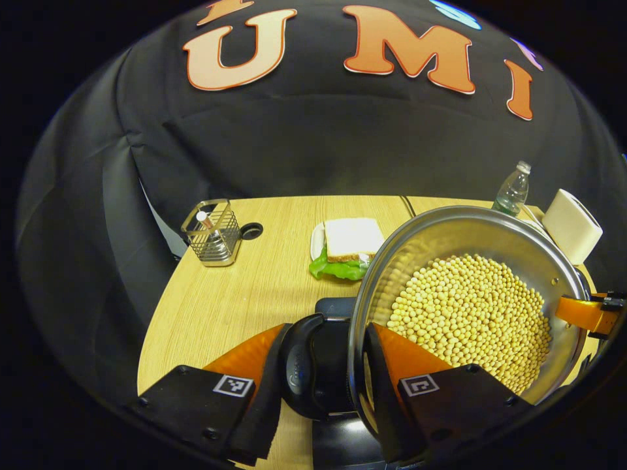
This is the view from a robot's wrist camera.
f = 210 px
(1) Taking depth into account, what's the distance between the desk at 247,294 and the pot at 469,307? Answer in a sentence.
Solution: The distance from the desk at 247,294 to the pot at 469,307 is 375 mm.
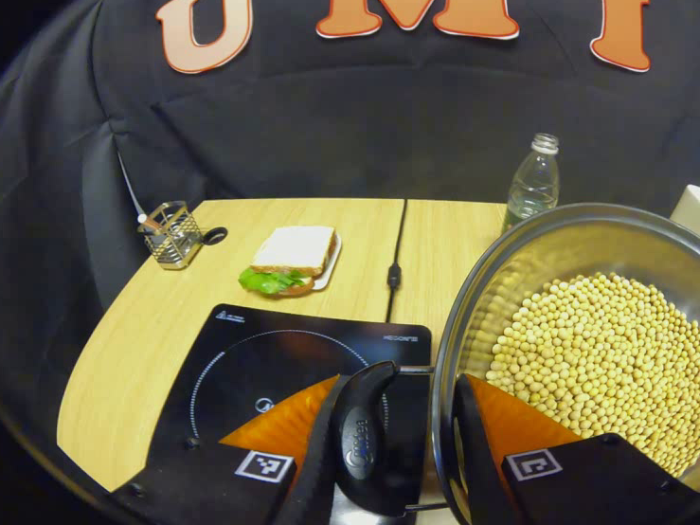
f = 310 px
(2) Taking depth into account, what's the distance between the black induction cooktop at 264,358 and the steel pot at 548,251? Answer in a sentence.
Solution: The distance from the black induction cooktop at 264,358 to the steel pot at 548,251 is 272 mm.
